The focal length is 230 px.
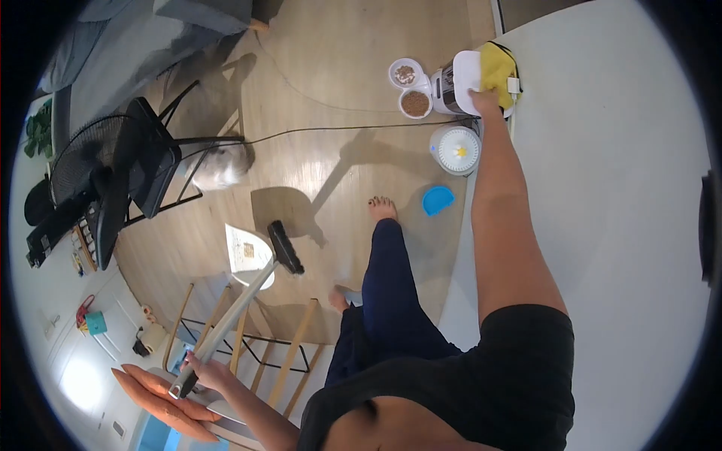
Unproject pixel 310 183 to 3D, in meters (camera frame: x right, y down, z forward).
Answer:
(-0.235, -0.199, 0.994)

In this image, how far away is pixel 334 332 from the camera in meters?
1.423

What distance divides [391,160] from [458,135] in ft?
0.975

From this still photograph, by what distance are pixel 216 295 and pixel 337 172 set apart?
1304mm

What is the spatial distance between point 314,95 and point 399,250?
69.4 centimetres

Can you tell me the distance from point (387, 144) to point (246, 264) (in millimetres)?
793

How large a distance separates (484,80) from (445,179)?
518 millimetres

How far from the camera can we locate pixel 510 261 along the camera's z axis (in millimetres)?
200

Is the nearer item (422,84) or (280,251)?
(422,84)

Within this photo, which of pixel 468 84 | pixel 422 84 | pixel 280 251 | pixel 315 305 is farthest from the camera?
pixel 315 305

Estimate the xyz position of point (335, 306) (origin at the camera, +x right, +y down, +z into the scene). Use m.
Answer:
(-0.159, 0.453, 1.295)

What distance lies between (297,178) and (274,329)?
1140 millimetres

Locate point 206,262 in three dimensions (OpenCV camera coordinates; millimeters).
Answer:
(-1052, 228, 1288)

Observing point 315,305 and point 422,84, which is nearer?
point 422,84

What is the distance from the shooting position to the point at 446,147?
76.4 cm

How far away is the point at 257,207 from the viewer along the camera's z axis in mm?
1067

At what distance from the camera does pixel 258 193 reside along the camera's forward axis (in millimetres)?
1029

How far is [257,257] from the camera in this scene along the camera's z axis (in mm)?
919

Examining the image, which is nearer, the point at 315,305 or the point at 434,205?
the point at 434,205

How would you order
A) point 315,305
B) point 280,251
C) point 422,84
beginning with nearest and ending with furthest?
point 422,84, point 280,251, point 315,305

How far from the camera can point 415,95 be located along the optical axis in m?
0.769

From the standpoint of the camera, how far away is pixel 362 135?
891mm

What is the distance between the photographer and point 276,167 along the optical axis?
3.177 feet
